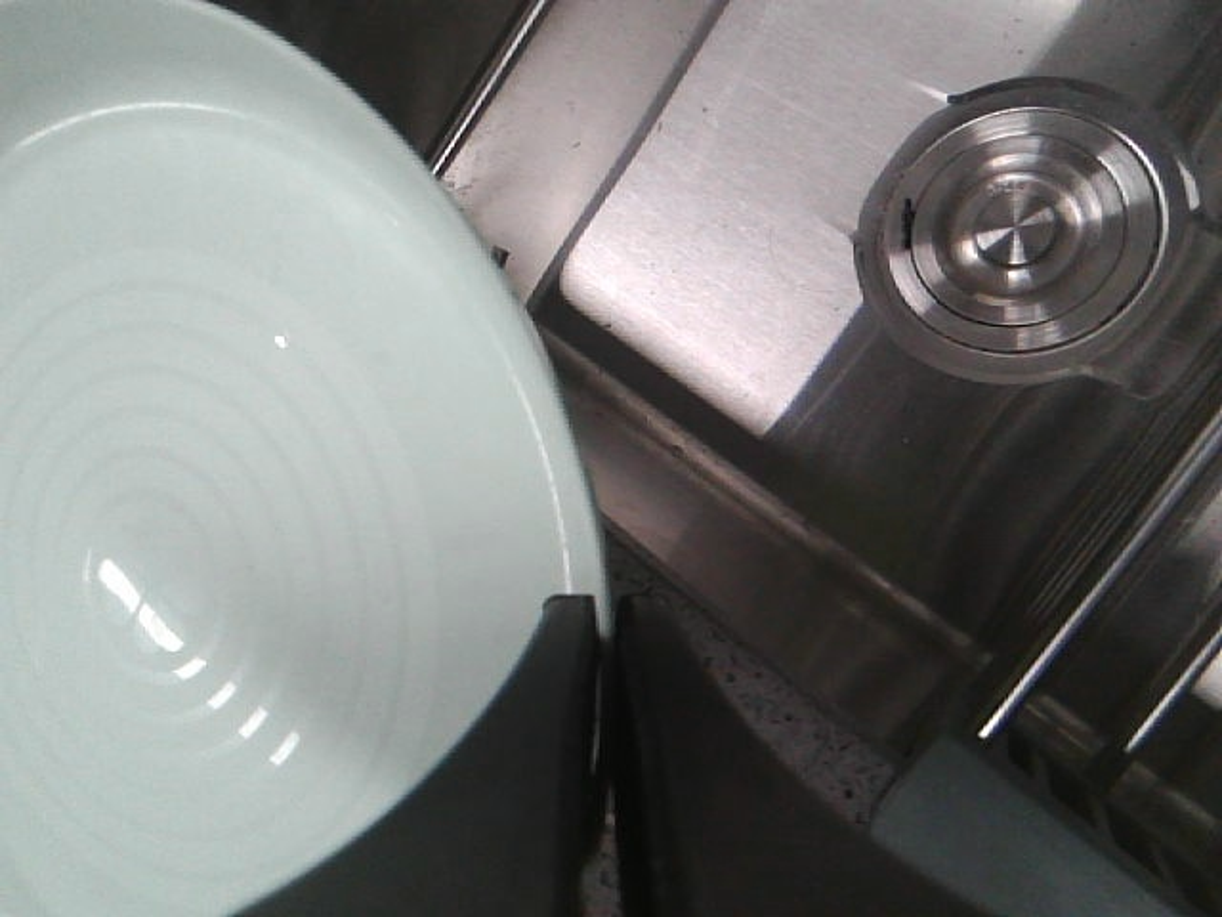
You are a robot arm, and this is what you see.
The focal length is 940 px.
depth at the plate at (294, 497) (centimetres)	14.1
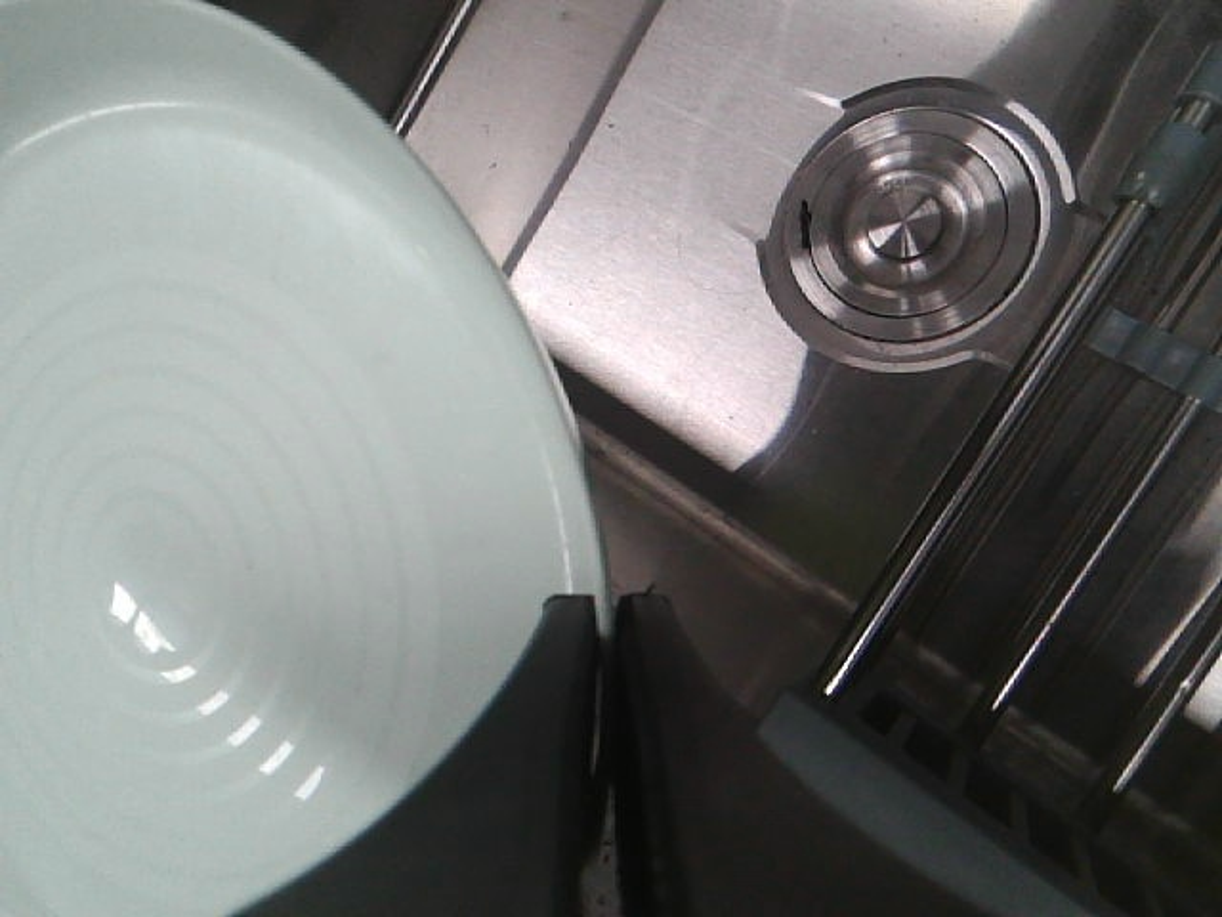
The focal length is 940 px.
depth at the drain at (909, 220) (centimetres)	45.0
